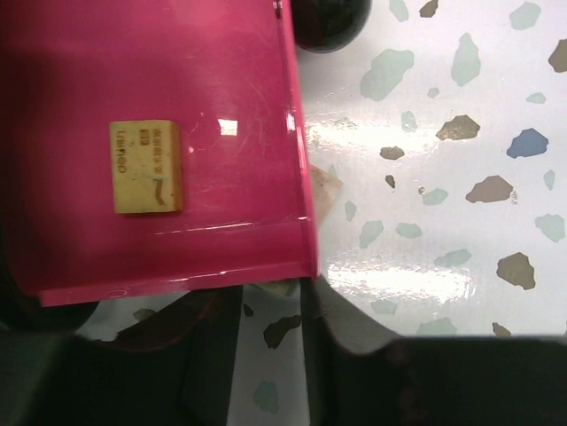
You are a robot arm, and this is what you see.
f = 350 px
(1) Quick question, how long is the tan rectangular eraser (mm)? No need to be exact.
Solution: 35
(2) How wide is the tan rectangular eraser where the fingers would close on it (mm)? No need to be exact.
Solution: 25
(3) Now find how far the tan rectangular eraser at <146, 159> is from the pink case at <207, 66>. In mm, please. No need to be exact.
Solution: 45
